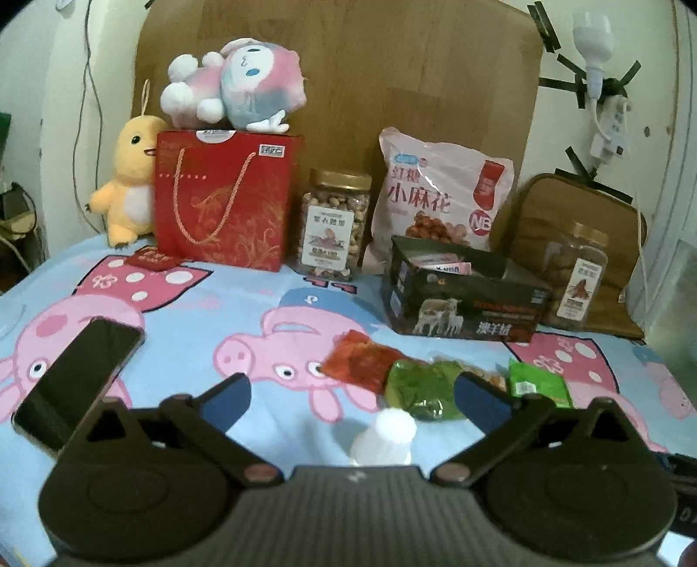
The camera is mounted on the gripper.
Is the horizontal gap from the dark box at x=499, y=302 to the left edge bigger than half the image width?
yes
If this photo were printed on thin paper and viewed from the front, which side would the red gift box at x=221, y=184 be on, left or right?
left
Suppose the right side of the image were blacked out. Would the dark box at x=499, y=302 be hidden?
yes
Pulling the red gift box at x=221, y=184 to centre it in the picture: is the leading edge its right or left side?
right
